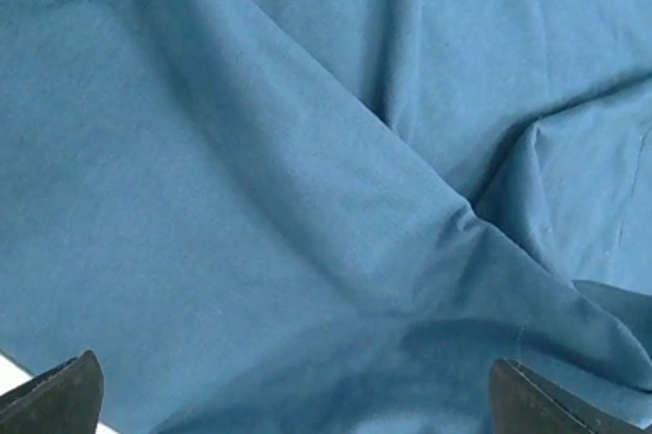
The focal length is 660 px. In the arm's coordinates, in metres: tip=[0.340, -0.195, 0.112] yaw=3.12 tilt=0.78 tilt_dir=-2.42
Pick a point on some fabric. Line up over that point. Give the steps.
Fabric: pixel (312, 149)
Going straight down, the gripper lands at: (142, 267)
Error right in the picture ≈ 0.053 m
Error up in the picture ≈ 0.036 m
Picture right, in the arm's axes = (cos(yaw), sin(yaw)) = (cos(3.12), sin(3.12)) = (-1.000, 0.022)
Picture up, in the arm's axes = (-sin(yaw), cos(yaw)) = (-0.022, -1.000)
Move = error right · picture right + error up · picture up = 0.053 · (-1.000, 0.022) + 0.036 · (-0.022, -1.000) = (-0.054, -0.035) m
Goal = tip + move = (0.340, -0.195) + (-0.054, -0.035) = (0.286, -0.230) m
Length of the move = √((-0.054)² + (-0.035)²) = 0.064 m
Lined up before the move (within 0.02 m)? 0.064 ≥ 0.02, so no
